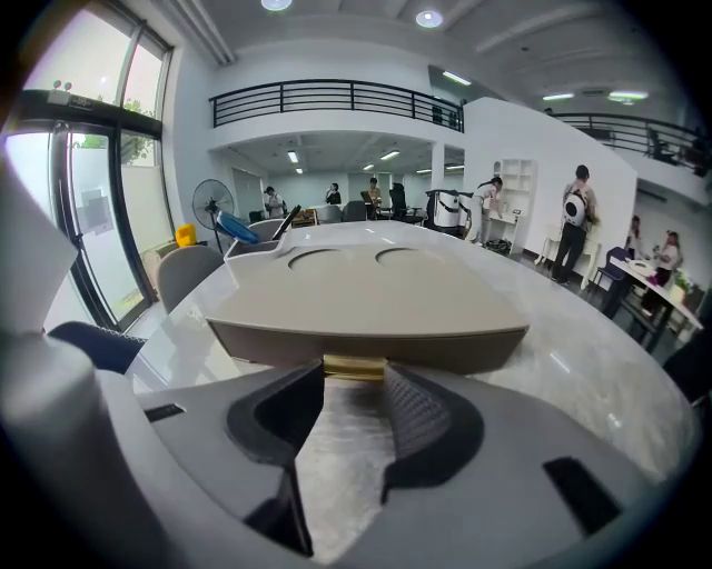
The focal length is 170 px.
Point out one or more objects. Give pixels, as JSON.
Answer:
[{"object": "handle", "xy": [353, 365]}]

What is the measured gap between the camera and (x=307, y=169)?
534.9 cm

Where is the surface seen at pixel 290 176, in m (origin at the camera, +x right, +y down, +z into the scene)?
(-2.401, -3.905, 5.402)

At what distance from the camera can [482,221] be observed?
3.00 metres

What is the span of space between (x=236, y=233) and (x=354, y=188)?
6645mm

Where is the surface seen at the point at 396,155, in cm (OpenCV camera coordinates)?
(132.8, -410.5, 461.2)

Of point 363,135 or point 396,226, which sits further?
point 363,135

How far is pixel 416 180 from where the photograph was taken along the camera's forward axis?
5971 mm

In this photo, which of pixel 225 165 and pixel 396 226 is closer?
pixel 396 226

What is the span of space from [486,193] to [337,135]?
139.80 inches

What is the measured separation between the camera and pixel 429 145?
3477mm

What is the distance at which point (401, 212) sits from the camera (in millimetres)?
3155

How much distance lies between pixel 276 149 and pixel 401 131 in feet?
10.52

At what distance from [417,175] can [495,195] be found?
393.5 cm

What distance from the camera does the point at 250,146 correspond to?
305.5 cm

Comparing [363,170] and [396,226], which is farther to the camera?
[363,170]

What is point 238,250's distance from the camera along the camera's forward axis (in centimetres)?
22.8

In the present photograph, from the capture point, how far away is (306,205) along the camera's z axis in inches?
233.75
